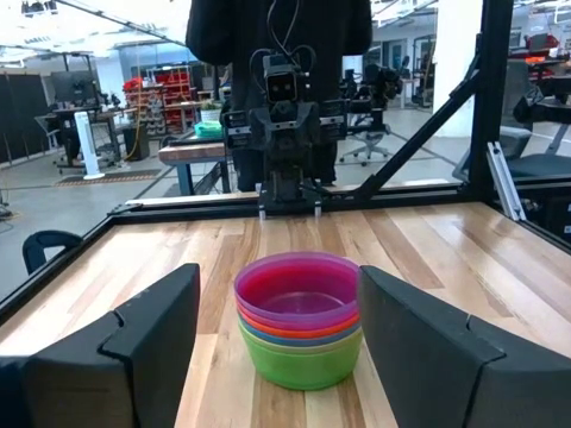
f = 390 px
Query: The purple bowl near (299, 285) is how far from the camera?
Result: 39.5 centimeters
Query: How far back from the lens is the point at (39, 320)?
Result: 44.8 centimeters
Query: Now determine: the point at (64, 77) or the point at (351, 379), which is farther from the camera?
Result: the point at (64, 77)
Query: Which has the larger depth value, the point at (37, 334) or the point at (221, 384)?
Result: the point at (37, 334)
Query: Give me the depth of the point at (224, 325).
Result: 42.6 centimeters
